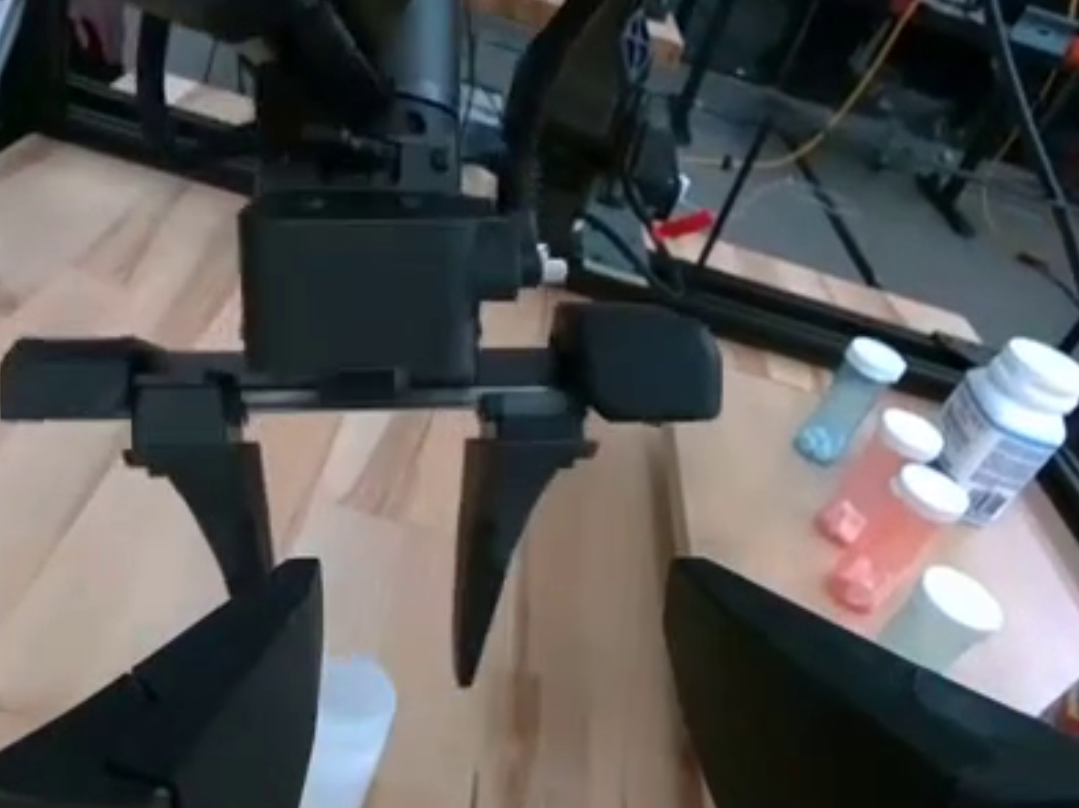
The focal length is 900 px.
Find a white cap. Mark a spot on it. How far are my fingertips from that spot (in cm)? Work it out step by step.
Where the fingertips would meet: pixel (512, 615), depth: about 10.9 cm
White cap: pixel (910, 434), depth: about 36.8 cm
Ahead = object depth - fingertip depth = 36.8 - 10.9 = 25.9 cm
Right of the fingertips: about 18.9 cm
Down from the fingertips: about -3.0 cm
Total distance = sqrt(ahead^2 + right^2 + down^2) = sqrt(25.9^2 + 18.9^2 + (-3.0)^2) = 32.2 cm
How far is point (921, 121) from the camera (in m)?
4.273
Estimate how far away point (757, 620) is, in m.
0.086
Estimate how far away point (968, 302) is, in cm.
327.0
